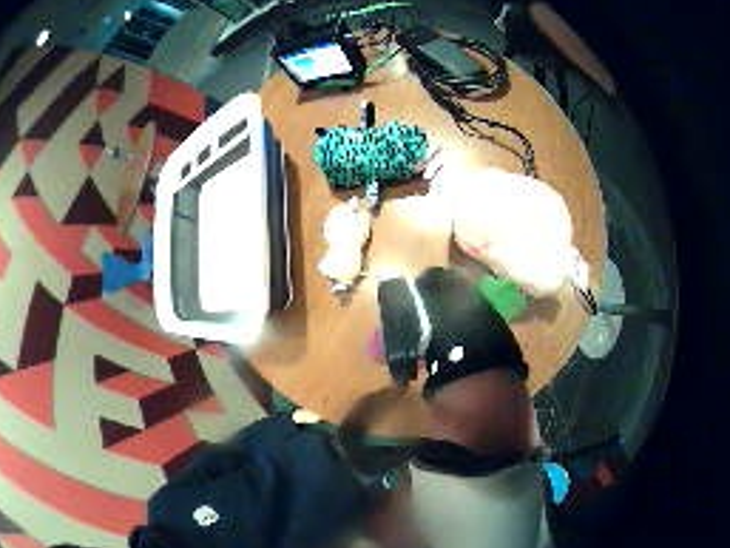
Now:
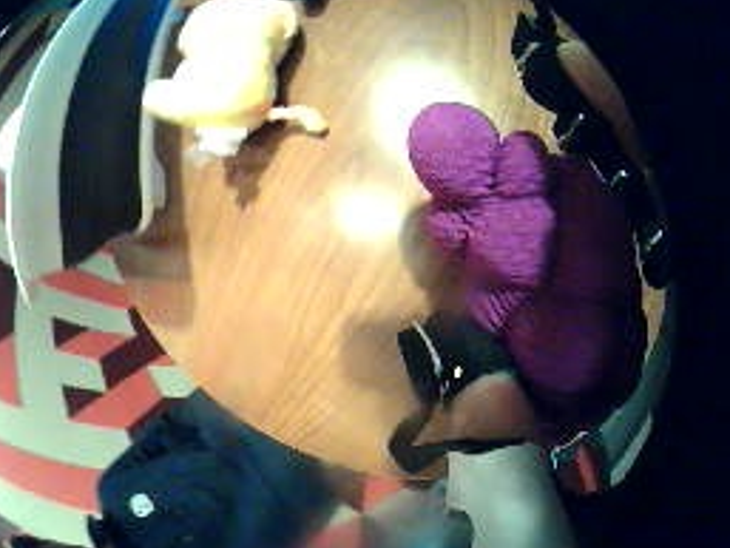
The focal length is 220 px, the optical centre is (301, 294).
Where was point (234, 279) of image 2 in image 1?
[335, 337]
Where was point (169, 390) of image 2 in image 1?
[206, 434]
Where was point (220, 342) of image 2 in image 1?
[319, 370]
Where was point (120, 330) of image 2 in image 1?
[162, 377]
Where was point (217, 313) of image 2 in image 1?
[321, 354]
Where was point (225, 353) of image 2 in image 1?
[322, 376]
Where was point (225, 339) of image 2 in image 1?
[324, 368]
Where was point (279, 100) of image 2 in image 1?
[363, 265]
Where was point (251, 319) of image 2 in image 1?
[342, 356]
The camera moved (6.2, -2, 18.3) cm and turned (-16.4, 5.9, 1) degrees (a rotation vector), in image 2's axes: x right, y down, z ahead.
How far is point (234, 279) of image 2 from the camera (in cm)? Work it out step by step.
Same point in image 1: (335, 337)
Lens distortion: small
Corrected for the turn = (335, 337) rotated by (16.4, -5.9, -1) degrees = (312, 273)
Parallax in x = 312 − 234 = 78 px
Pixels from centre = 312 − 301 = 11 px
Depth = (focal length × move right − pixels from centre × move ahead) ÷ parallax = (220 × 6.2 − 11 × 18.3) ÷ 78 = (1364 − 201.3) ÷ 78 = 1162.7 ÷ 78 = 14.9 cm
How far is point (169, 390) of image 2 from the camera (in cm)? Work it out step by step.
Same point in image 1: (206, 434)
Lens distortion: too large to triangulate
Depth by eye ≈ 109.4 cm
